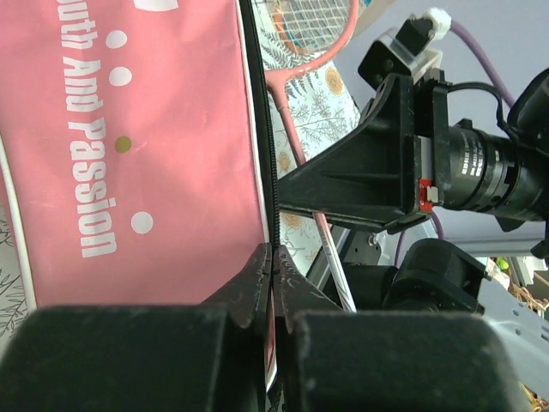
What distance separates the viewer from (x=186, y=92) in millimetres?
174

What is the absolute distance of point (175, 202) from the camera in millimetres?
160

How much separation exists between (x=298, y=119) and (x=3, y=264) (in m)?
0.316

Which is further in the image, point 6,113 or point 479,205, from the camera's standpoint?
point 479,205

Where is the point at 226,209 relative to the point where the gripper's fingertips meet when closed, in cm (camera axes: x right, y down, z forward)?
(-2.1, -1.9, 1.0)

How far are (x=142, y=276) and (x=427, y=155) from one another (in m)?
0.170

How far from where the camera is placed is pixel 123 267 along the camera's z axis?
5.83 inches

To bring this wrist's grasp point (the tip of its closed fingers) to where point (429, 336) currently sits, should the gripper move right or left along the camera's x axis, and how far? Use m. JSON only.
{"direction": "right", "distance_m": 0.017}

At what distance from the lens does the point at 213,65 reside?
0.588ft

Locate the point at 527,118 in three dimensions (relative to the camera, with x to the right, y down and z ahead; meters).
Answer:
(0.161, -0.058, 0.211)

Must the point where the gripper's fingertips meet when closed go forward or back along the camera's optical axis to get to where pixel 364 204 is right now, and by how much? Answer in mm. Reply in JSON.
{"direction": "forward", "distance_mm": 58}

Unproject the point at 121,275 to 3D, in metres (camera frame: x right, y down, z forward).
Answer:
(-0.068, 0.030, 0.147)

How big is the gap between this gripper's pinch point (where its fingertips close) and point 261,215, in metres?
0.020

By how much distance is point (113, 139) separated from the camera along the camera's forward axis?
163mm

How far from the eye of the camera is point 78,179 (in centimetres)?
15.6

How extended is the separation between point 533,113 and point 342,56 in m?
0.339

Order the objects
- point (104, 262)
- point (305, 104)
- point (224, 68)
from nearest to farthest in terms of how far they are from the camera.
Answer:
1. point (104, 262)
2. point (224, 68)
3. point (305, 104)

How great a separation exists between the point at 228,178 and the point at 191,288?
2.16 inches

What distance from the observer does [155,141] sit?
0.165 meters

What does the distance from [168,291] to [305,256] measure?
24.9cm

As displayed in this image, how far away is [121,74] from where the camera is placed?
0.557 feet

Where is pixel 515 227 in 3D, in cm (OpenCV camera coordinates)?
(19.0, 1.5, 26.3)

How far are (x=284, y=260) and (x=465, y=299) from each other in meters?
0.257

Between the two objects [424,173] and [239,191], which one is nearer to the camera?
[239,191]

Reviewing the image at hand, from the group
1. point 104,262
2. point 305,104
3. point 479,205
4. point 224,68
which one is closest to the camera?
point 104,262

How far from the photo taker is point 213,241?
0.510 ft
